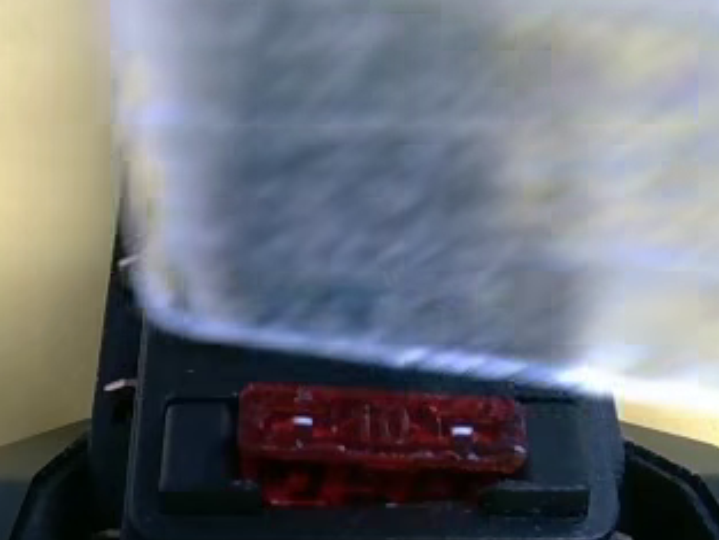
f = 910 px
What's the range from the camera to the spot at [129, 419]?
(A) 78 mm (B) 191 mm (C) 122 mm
(A)
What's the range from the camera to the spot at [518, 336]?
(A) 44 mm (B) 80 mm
(B)
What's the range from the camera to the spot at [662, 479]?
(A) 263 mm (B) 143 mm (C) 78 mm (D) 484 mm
(C)
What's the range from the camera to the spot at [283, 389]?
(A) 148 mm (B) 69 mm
(B)
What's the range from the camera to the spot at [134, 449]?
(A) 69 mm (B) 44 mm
(A)
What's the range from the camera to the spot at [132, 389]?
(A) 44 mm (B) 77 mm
(B)
